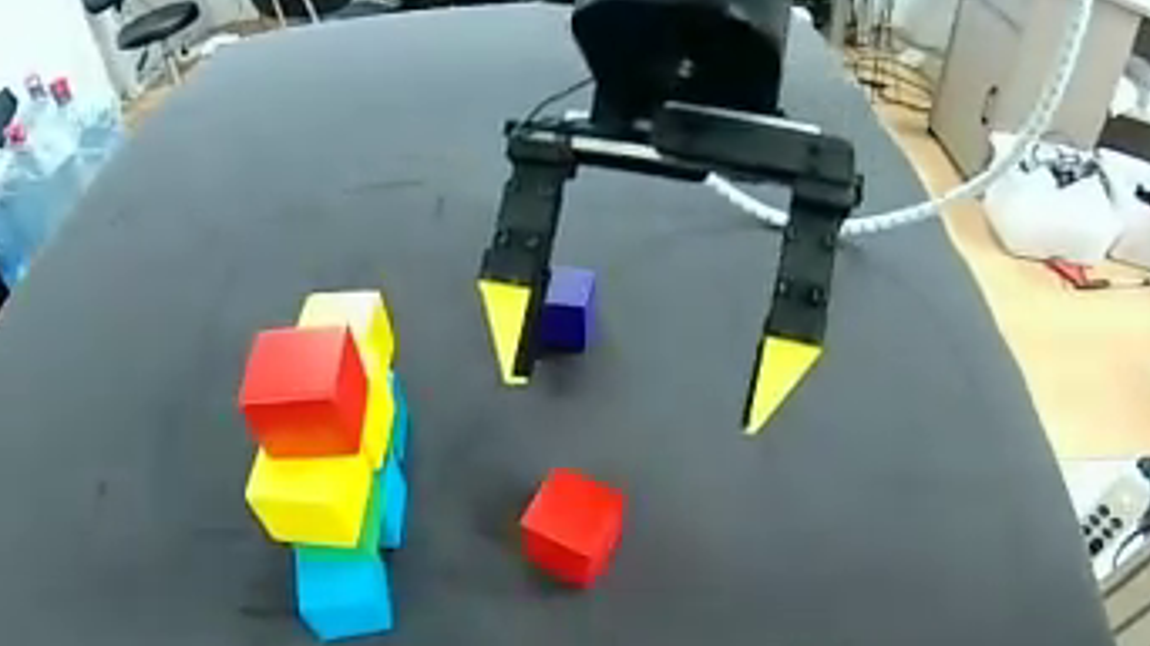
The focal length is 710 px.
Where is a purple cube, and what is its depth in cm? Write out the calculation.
Position in the image: (569, 297)
Edges: (568, 267), (568, 351)
Size in the image = 351 - 267 = 84 px
Real size: about 4.2 cm
Distance = focal length * real size / size in the image = 710 * 4.2 / 84 = 35.5 cm
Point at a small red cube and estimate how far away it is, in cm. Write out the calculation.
Position in the image: (569, 523)
Edges: (551, 573), (591, 480)
Size in the image = sqrt((591 - 551)^2 + (573 - 480)^2) = 101 px
Real size: about 4.0 cm
Distance = focal length * real size / size in the image = 710 * 4.0 / 101 = 28.1 cm
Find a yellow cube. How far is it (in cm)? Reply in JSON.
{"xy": [307, 499], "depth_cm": 20.7}
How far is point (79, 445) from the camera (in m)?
0.336
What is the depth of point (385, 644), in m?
0.268
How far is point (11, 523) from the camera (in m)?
0.305
